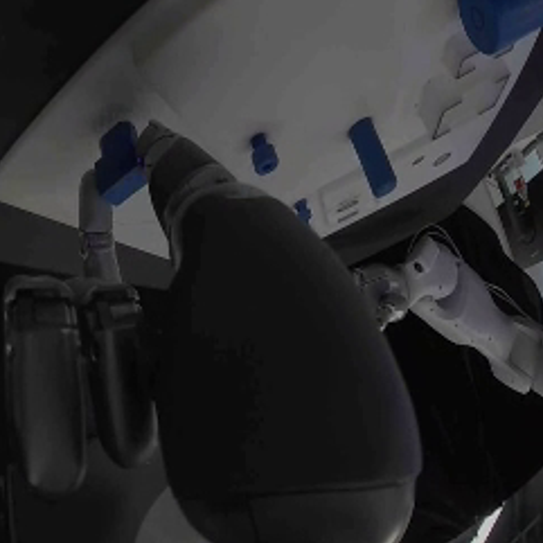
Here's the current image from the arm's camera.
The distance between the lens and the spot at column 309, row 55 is 118 mm.
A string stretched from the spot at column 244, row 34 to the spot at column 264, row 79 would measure 25 mm.
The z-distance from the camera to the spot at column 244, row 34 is 96 mm.
